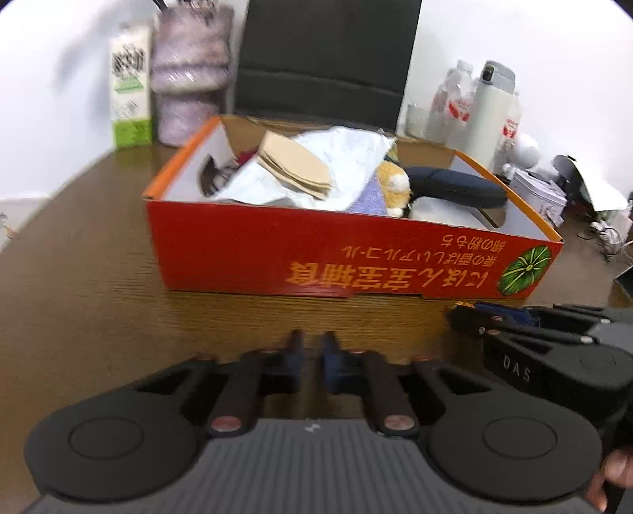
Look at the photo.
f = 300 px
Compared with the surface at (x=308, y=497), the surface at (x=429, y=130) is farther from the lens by 455 mm.
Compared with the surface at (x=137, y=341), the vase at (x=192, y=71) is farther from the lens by 179 mm.
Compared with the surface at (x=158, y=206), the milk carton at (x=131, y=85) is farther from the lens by 202 mm.
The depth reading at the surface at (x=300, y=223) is 154 mm.
